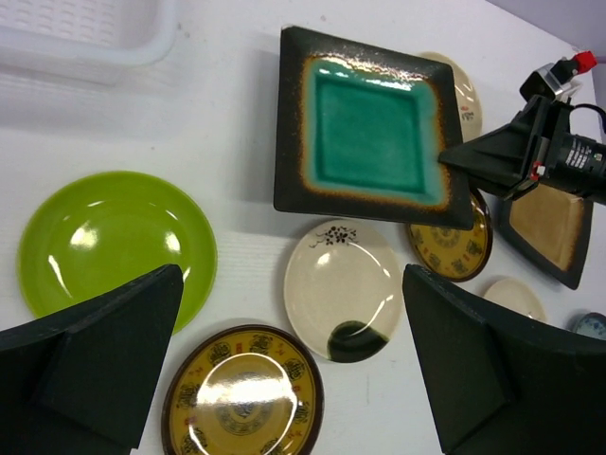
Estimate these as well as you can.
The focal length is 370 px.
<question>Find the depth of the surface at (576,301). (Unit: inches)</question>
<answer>23.3 in</answer>
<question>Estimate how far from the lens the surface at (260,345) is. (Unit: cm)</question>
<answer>35.6 cm</answer>
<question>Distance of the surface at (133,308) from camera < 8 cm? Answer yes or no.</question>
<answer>No</answer>
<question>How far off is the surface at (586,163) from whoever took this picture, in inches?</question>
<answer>14.0 in</answer>
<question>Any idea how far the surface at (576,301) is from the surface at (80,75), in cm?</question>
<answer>73.7 cm</answer>
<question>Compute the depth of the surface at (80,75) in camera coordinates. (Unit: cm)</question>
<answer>32.7 cm</answer>
